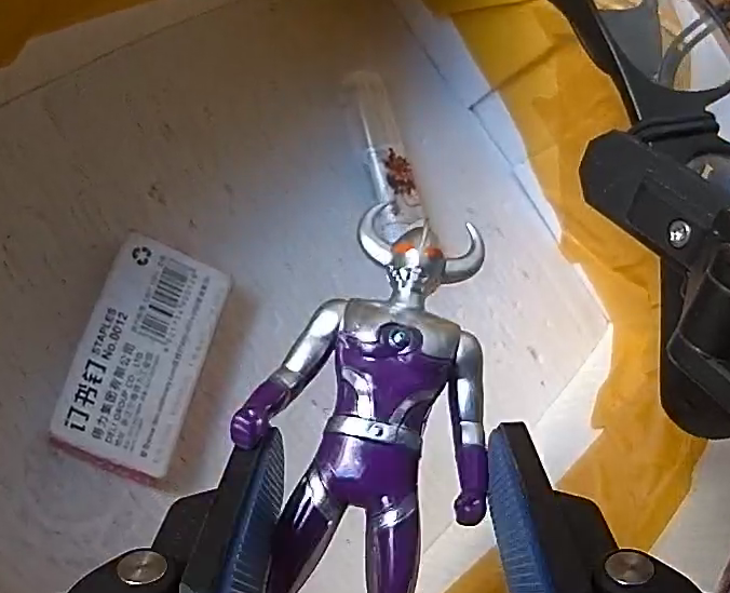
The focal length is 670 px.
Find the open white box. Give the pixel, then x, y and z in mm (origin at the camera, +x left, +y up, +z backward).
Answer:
(11, 201), at (112, 29, -189)

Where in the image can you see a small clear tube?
(379, 135)

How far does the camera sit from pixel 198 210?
0.721 feet

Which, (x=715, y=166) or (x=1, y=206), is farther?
(x=1, y=206)

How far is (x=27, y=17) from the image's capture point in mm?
162

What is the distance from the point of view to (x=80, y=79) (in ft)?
0.680

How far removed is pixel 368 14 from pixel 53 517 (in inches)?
9.17

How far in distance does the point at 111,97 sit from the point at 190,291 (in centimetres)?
7.7

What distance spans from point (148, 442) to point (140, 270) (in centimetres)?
5.1

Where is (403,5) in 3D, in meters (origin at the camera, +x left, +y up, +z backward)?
(-0.017, 0.131, -0.280)

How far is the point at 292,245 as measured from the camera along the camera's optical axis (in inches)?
9.22

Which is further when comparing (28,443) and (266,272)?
(266,272)

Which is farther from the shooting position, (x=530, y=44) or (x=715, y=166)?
(x=530, y=44)

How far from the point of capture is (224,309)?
0.217 m

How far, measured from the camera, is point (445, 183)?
27.3cm

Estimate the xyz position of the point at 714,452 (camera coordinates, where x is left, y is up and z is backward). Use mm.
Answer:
(-109, -50, -185)

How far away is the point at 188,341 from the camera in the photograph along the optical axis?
0.633ft

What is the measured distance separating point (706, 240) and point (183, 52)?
7.49 inches

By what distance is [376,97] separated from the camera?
0.263 metres
